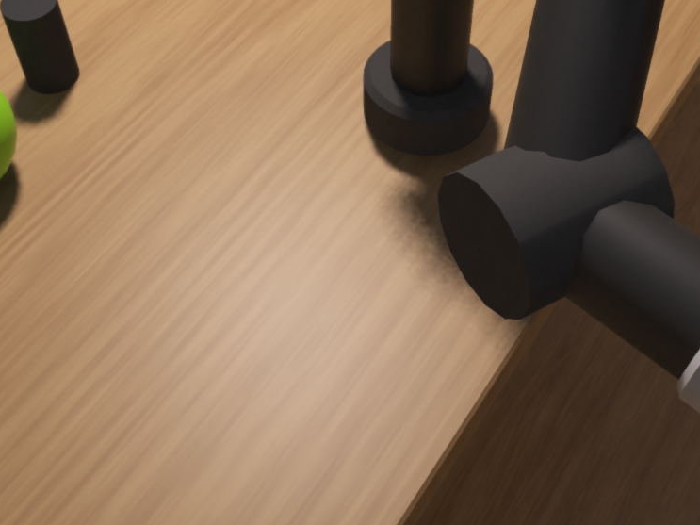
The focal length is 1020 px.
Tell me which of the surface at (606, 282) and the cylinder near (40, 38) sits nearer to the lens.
the surface at (606, 282)
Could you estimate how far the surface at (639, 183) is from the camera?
346 mm
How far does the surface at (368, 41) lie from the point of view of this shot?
652 mm
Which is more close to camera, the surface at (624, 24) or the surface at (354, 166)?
the surface at (624, 24)
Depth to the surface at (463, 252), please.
376 mm
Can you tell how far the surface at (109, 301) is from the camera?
535 mm
